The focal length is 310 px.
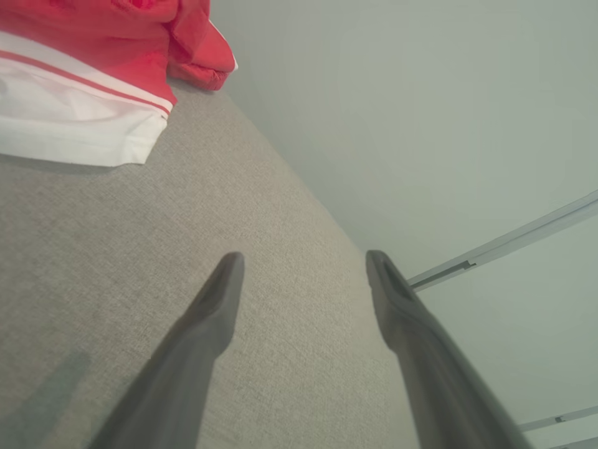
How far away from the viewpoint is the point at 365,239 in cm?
83.7

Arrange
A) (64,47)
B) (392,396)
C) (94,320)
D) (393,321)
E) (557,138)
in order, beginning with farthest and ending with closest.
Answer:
(557,138), (392,396), (64,47), (94,320), (393,321)

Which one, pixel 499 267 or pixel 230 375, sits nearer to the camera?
pixel 230 375

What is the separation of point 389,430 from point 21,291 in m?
0.312

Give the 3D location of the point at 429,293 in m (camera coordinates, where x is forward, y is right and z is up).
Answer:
(0.922, 0.391, -0.208)

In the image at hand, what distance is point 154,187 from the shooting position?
213mm

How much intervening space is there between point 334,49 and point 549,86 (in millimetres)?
427

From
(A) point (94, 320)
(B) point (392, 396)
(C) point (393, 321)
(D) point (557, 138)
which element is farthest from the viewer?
(D) point (557, 138)

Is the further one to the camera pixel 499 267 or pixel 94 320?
pixel 499 267

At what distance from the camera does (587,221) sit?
0.724 metres

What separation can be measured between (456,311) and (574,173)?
0.502m

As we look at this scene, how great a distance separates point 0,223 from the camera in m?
0.137

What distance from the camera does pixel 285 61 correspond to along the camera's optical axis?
0.603 m

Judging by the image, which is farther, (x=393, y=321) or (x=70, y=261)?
(x=70, y=261)

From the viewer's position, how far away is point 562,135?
61.5cm

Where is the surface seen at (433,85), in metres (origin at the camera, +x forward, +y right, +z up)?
(0.591, 0.265, 0.273)

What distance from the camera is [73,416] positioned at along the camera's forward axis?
0.427 feet

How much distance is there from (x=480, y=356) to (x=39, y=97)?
1.261 m

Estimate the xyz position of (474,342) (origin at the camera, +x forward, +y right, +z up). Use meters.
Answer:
(1.008, 0.580, -0.393)

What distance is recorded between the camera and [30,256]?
0.464ft

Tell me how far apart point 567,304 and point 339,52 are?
0.951 m

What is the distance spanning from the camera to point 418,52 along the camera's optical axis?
559 mm

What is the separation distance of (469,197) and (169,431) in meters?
0.810
